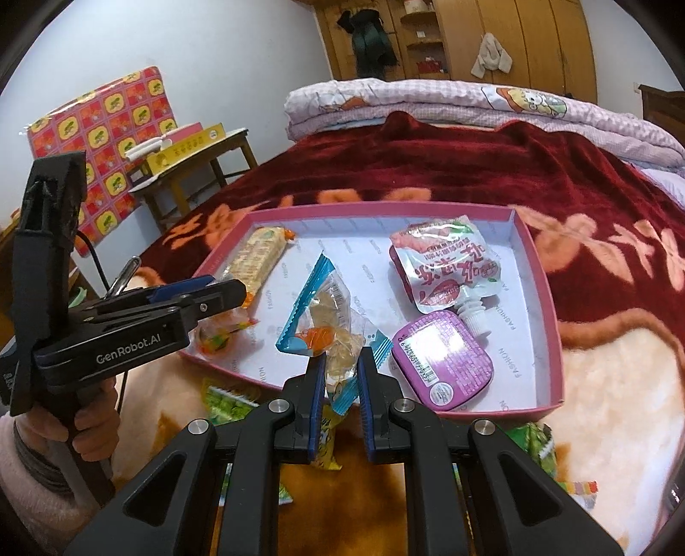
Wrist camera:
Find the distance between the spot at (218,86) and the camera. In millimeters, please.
1278 mm
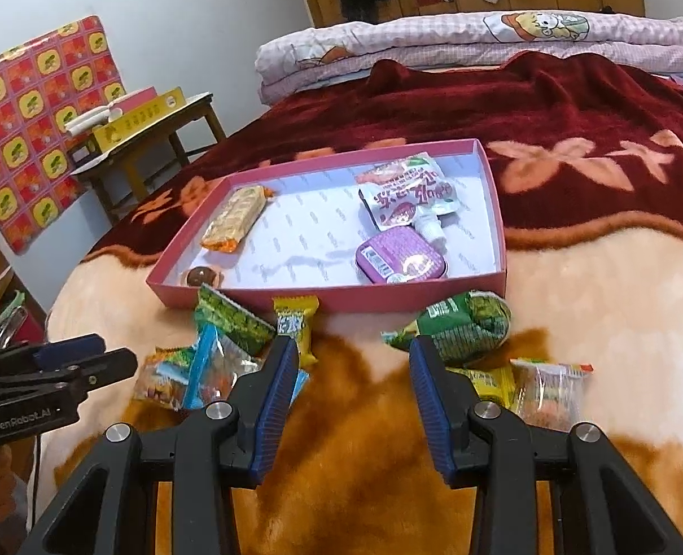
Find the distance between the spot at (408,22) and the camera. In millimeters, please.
830 mm
